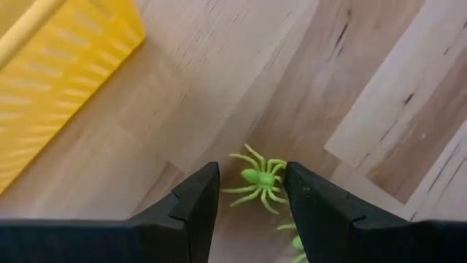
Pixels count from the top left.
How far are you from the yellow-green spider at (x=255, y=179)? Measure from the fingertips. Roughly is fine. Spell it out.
three millimetres
